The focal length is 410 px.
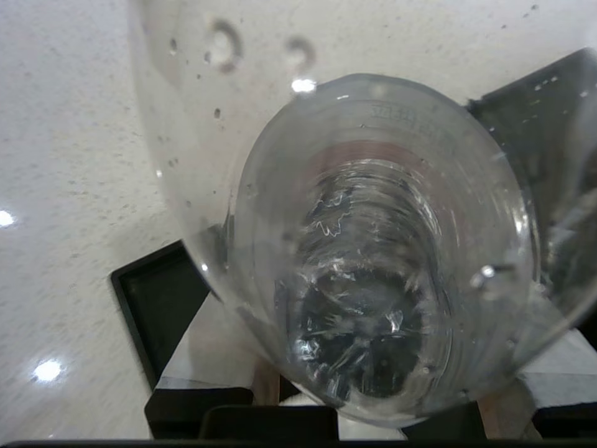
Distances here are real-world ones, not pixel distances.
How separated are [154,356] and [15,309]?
0.326 ft

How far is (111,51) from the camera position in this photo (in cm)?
33.4

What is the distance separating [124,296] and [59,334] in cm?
5.0

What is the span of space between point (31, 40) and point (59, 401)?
11.12 inches

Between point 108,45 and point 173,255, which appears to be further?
point 108,45

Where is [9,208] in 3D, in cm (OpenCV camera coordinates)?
(-19.8, -1.0, 29.2)

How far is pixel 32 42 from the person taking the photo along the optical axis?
344 mm

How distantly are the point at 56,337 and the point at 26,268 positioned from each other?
53 mm

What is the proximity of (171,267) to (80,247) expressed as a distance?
0.067 metres

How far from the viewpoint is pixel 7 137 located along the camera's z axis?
31.3cm

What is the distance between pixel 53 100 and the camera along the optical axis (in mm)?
322

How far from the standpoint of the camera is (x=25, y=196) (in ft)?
0.966

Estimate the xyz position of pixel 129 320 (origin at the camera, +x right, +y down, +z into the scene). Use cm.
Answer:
(-10.0, 5.7, 24.6)

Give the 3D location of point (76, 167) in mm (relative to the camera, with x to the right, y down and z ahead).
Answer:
(-157, -40, 299)

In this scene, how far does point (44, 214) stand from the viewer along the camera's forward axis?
28.8 cm

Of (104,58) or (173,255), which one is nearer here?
(173,255)

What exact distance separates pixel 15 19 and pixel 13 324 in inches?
10.05

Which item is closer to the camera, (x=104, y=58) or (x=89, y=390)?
(x=89, y=390)

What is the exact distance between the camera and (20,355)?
256mm

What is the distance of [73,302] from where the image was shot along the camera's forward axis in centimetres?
26.5

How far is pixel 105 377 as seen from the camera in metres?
0.247
